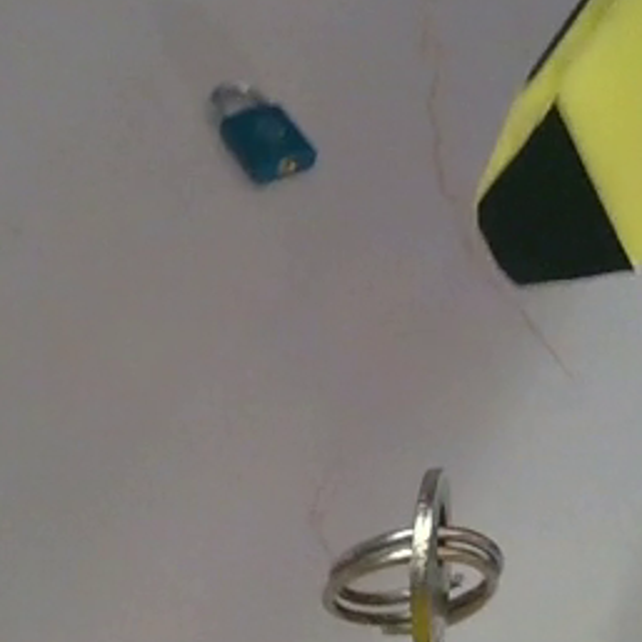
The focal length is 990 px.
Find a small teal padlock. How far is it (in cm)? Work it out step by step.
Position in the image: (258, 133)
Endpoints: (232, 150), (284, 111)
Apparent size = √((284 − 232)² + (150 − 111)²) = 65 px
True size ≈ 2.3 cm
Depth = focal length × true size ÷ apparent size = 990 × 2.3 ÷ 65 = 35.0 cm
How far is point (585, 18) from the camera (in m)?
0.157
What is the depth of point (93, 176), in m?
0.318
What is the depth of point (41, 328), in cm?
28.6
